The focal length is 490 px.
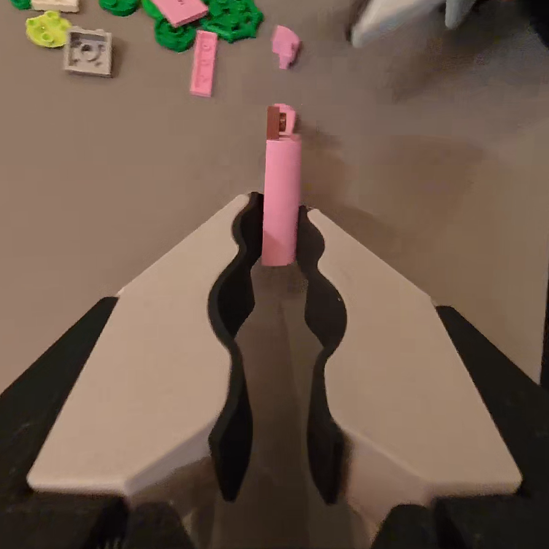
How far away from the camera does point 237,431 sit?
72 mm

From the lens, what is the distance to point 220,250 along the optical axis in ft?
0.359

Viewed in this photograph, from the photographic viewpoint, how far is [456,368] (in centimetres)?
8.1

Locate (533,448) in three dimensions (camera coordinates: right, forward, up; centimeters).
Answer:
(3.6, 6.8, -2.4)

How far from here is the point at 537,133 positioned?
0.728 ft

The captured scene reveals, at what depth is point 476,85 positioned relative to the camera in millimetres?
225

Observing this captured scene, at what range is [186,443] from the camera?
7.0cm

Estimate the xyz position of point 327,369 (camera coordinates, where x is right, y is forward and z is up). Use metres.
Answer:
(0.009, 0.082, -0.015)

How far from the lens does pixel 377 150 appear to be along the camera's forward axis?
201 millimetres

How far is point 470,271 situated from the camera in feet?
0.621

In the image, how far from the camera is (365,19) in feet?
0.383

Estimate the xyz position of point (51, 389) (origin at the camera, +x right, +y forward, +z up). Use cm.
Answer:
(-3.4, 7.9, -1.7)
